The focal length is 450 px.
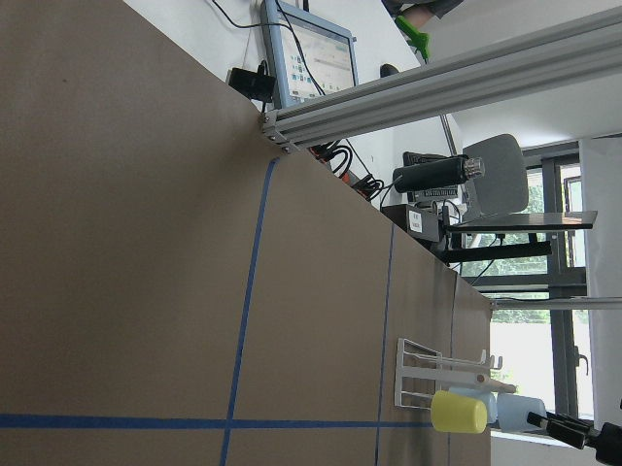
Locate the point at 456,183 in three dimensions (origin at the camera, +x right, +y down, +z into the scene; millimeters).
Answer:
(370, -135, 1156)

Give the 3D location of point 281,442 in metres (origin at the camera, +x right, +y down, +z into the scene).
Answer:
(-0.040, 0.274, 0.598)

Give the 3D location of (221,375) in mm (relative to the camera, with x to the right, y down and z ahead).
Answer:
(-104, 161, 522)

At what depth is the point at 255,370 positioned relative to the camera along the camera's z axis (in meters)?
0.57

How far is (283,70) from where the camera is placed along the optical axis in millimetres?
806

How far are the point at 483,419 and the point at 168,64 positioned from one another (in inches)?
30.52

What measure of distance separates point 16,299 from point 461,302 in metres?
1.16

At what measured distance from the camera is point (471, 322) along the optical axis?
136.3 centimetres

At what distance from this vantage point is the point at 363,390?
79.3 centimetres

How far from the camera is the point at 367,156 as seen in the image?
1.12 m

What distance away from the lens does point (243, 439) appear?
54.2 cm

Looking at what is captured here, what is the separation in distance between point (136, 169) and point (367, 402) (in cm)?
57.1

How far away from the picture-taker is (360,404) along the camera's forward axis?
77.6 cm

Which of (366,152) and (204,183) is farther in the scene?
(366,152)

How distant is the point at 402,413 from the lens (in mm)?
910

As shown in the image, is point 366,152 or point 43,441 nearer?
point 43,441

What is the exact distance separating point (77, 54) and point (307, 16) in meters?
0.57

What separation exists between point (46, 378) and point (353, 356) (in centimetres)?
50.5

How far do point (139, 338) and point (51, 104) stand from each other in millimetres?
227

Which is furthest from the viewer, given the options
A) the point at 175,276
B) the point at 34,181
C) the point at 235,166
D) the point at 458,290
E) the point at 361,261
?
the point at 458,290

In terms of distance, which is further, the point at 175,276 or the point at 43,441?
the point at 175,276

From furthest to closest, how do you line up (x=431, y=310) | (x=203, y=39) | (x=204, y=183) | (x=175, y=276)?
(x=431, y=310) → (x=203, y=39) → (x=204, y=183) → (x=175, y=276)

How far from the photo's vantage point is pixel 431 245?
1308 mm
